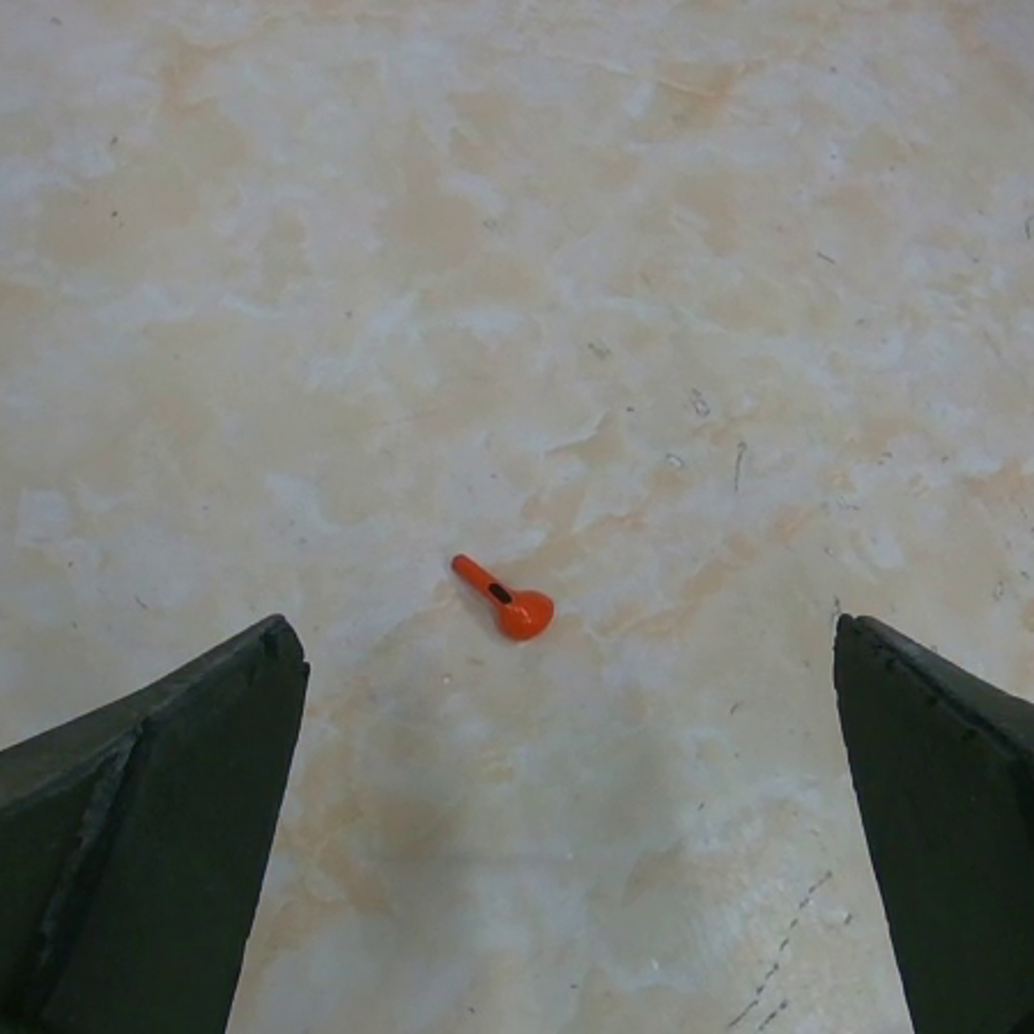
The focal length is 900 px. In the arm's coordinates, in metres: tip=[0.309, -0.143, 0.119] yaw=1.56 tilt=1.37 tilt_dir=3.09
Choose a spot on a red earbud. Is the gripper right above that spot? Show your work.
Red earbud: pixel (506, 600)
Where the gripper would land: (505, 778)
Offset right in the picture: about -0.003 m
Offset up in the picture: about 0.046 m
Picture right, in the arm's axes = (cos(yaw), sin(yaw)) = (cos(1.56), sin(1.56)) = (0.011, 1.000)
Picture up, in the arm's axes = (-sin(yaw), cos(yaw)) = (-1.000, 0.011)
Move = offset right * picture right + offset up * picture up = -0.003 * (0.011, 1.000) + 0.046 * (-1.000, 0.011) = (-0.046, -0.002) m
Goal = tip + move = (0.309, -0.143) + (-0.046, -0.002) = (0.263, -0.145) m
Length of the move = sqrt((-0.046)^2 + (-0.002)^2) = 0.046 m
Lined up (within 0.02 m)? 0.046 >= 0.02, so no
